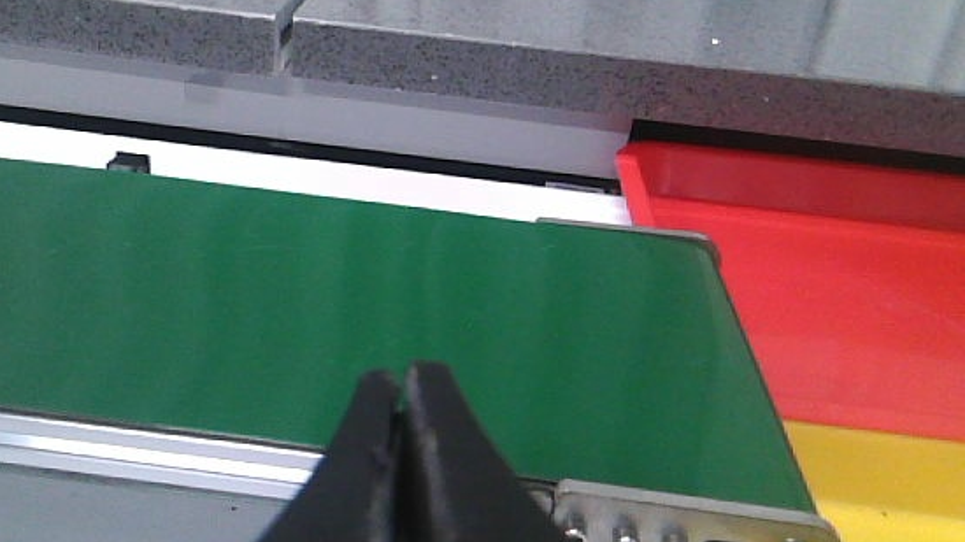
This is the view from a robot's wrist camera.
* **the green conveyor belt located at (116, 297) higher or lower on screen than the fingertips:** higher
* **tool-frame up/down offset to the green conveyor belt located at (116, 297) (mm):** down by 70
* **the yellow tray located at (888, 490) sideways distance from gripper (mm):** right by 185
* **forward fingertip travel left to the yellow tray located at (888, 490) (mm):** 169
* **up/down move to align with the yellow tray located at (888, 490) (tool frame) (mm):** down by 149
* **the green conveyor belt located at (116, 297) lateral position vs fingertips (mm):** left by 103
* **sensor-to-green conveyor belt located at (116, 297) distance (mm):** 309
